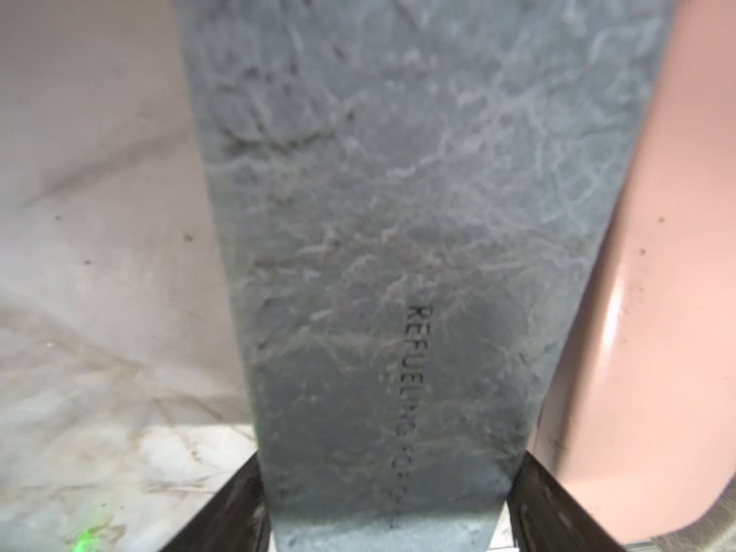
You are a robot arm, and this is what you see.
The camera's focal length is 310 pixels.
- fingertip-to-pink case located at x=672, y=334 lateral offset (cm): right 6
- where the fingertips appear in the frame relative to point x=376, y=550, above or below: above
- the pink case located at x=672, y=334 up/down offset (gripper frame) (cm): up 5
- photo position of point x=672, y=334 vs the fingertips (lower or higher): higher
